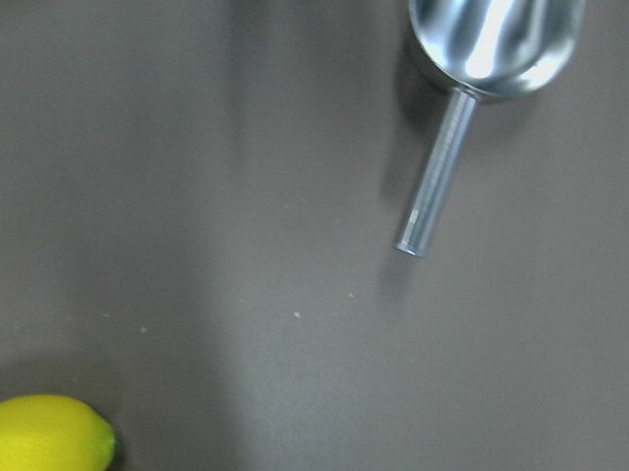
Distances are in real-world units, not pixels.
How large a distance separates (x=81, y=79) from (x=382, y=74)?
0.182m

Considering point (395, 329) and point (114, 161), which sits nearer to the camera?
point (114, 161)

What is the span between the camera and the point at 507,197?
32.1 cm

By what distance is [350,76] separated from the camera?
30.7 cm

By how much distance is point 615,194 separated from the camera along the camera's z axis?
0.325 meters

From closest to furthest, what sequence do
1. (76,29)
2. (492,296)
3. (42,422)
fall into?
(42,422) < (76,29) < (492,296)

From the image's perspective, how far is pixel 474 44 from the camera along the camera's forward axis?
28.7 cm

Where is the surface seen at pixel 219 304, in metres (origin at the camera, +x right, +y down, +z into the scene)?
(-0.061, 0.045, 0.318)

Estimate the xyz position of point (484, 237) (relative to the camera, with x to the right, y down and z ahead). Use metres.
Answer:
(0.112, 0.001, 0.324)

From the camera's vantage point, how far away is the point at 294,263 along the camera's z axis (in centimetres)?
31.8

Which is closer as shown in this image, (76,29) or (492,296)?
(76,29)

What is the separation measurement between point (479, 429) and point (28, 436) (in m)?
0.278

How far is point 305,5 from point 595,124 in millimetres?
201

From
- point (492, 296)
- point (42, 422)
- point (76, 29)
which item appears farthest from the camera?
point (492, 296)

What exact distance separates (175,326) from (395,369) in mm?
147

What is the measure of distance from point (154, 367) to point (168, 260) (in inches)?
2.81

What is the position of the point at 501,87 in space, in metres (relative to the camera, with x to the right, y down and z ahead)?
(0.108, -0.086, 0.285)

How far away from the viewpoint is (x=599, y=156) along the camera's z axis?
32.2 cm

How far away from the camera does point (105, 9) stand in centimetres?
29.5

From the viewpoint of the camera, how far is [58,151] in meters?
0.302

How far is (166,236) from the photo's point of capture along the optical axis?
1.021 ft

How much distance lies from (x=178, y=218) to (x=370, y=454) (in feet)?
0.668
